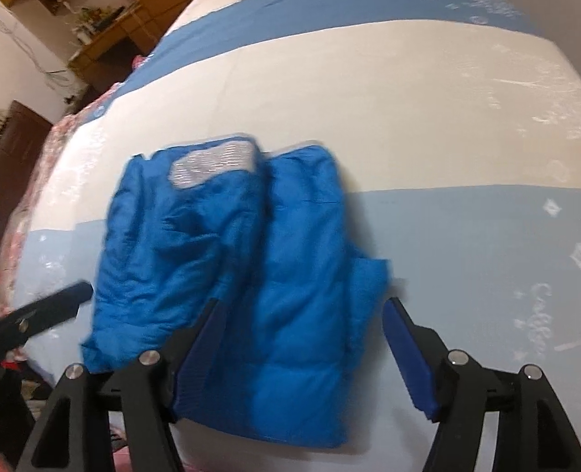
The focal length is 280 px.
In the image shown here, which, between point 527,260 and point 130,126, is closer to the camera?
point 527,260

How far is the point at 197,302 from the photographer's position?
21.2cm

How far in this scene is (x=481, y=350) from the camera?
193mm

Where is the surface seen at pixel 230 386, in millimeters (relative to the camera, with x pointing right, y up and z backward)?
(-50, -122, -203)

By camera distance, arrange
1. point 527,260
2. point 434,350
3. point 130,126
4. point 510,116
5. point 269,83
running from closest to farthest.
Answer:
point 434,350
point 527,260
point 510,116
point 269,83
point 130,126

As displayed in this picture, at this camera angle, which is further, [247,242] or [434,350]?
[247,242]

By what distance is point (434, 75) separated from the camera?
30.0 cm

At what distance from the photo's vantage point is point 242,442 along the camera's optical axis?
0.754ft

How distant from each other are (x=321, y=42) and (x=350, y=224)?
0.329m

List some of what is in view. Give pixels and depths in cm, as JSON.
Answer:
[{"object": "striped blue-and-cream bedsheet", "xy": [509, 253], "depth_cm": 21.0}, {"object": "puffy blue quilted jacket", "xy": [258, 276], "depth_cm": 23.8}]

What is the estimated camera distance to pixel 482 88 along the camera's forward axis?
27.1 centimetres

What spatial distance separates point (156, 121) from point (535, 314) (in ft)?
2.026

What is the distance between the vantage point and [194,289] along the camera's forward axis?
0.211 m

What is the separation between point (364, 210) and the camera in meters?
0.272

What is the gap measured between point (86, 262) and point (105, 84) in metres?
2.807

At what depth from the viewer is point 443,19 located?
1.093 ft

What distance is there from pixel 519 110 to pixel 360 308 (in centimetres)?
32.7

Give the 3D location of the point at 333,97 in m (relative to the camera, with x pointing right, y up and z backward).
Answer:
(0.054, 0.180, -0.332)
